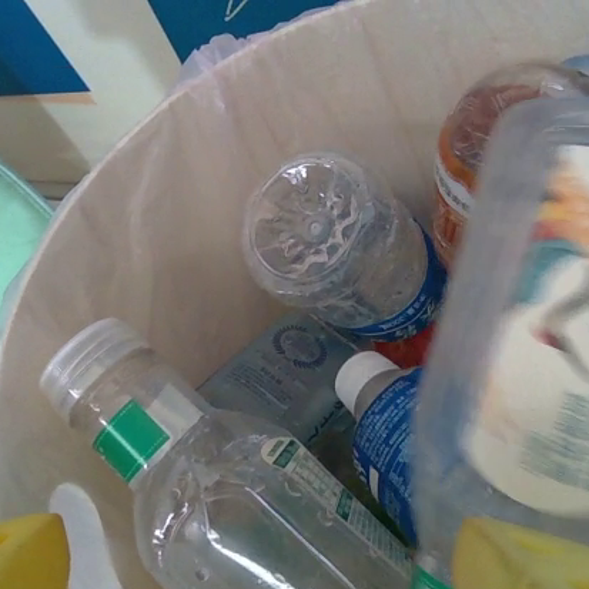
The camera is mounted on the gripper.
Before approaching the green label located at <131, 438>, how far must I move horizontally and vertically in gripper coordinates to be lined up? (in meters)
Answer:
0.043 to the left, then 0.040 down
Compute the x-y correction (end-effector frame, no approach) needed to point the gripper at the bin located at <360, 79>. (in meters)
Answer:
0.040 to the right, then 0.066 up
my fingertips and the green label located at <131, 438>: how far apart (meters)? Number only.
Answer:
0.101
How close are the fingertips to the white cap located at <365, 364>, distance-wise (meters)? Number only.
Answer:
0.171
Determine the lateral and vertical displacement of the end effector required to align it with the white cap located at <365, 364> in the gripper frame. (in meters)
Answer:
0.048 to the right, then 0.052 down
